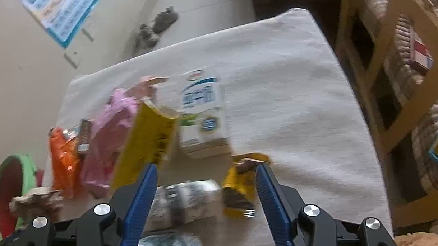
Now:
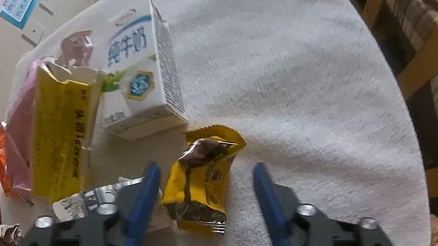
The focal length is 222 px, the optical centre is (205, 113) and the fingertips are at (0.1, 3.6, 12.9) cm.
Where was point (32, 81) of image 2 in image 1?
[119, 107]
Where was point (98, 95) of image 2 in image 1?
[178, 127]
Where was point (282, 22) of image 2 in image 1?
[299, 91]
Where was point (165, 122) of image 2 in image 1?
[220, 149]
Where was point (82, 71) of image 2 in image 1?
[165, 109]
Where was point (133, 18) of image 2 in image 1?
[201, 77]
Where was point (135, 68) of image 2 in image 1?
[206, 113]
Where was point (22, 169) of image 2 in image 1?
[97, 170]
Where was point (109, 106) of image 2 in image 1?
[186, 134]
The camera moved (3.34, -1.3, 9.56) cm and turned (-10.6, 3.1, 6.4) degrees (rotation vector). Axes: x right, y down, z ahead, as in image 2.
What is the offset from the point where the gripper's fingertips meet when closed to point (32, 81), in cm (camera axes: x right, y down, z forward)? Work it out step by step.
Match in image 1: (119, 107)
Lens distortion: too large to triangulate
Depth by eye ≈ 15.3 cm
Right of the camera ≈ -15.7 cm
Down from the camera ≈ -2.8 cm
Offset = (right, down, depth) - fingertips = (-15.7, -2.8, 15.3) - (0.1, 3.6, 12.9) = (-15.8, -6.4, 2.4) cm
Between the fingers? no
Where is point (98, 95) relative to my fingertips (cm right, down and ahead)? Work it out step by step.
Match in image 1: (178, 127)
Lens distortion: too large to triangulate
Depth by eye ≈ 14.4 cm
Right of the camera ≈ -7.6 cm
Down from the camera ≈ -1.2 cm
Offset = (right, down, depth) - fingertips = (-7.6, -1.2, 14.4) - (0.1, 3.6, 12.9) = (-7.7, -4.8, 1.5) cm
Between the fingers? no
